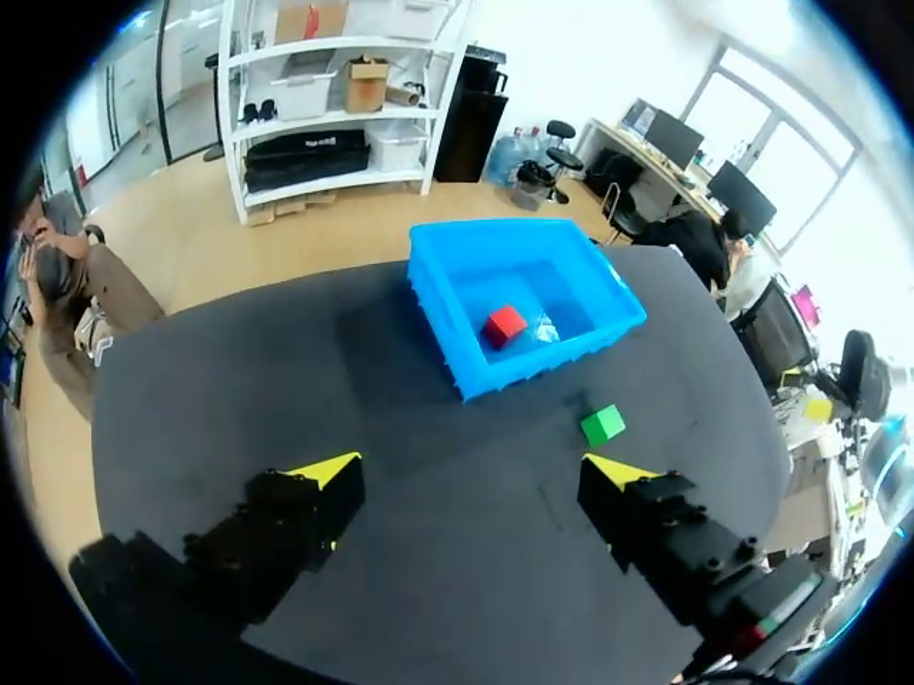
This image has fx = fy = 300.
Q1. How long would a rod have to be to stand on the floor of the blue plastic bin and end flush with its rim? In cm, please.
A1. About 6.8 centimetres.

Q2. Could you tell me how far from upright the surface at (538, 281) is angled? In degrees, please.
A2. About 87 deg.

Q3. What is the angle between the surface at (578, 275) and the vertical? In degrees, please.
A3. About 2 deg.

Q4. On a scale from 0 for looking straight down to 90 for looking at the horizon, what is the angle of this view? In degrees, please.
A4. About 35 deg.

